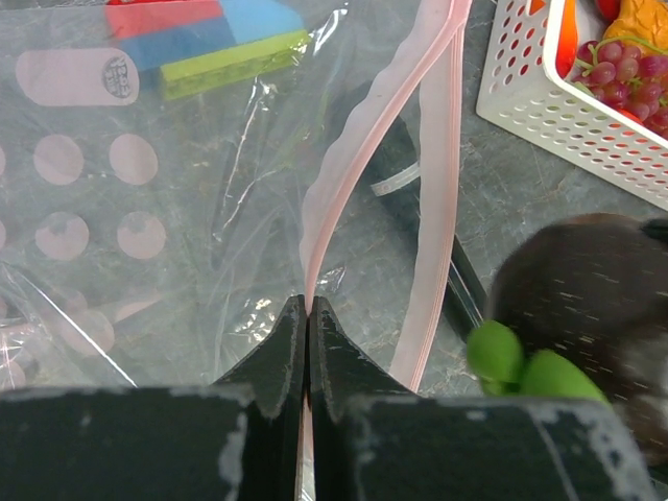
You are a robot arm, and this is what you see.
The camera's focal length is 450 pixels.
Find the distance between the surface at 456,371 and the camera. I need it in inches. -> 13.8
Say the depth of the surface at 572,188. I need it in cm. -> 41.5
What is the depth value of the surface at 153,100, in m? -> 0.276
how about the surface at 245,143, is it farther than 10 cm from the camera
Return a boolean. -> true
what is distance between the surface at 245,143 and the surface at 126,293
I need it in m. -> 0.121
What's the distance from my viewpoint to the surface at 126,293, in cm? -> 26.2
